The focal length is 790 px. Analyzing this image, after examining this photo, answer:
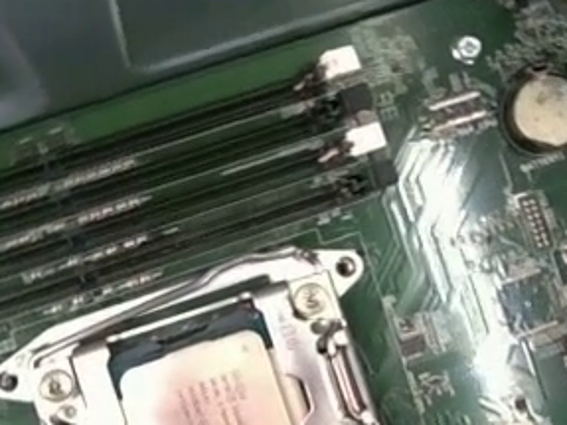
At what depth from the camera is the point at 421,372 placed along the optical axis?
0.697 feet

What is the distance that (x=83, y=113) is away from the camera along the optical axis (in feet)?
0.682

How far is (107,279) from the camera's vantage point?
20.3 centimetres

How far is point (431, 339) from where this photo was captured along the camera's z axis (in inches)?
8.42

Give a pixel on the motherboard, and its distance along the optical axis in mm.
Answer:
[538, 311], 219 mm

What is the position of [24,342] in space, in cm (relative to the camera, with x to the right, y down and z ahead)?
(-6.8, 3.4, 20.0)

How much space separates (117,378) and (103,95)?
0.246 feet

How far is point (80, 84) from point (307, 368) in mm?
93

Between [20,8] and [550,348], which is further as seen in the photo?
[550,348]

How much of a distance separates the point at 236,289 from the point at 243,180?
0.029 meters

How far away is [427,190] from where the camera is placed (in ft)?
0.717

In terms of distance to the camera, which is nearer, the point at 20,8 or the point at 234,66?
the point at 20,8

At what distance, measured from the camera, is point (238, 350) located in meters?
0.199

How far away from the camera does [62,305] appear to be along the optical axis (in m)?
0.202

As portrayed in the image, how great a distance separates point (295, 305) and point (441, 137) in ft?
0.204

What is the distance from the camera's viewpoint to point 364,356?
0.211 meters

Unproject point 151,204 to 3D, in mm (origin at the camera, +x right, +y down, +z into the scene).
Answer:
(-35, -2, 207)

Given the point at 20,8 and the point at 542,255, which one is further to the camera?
the point at 542,255
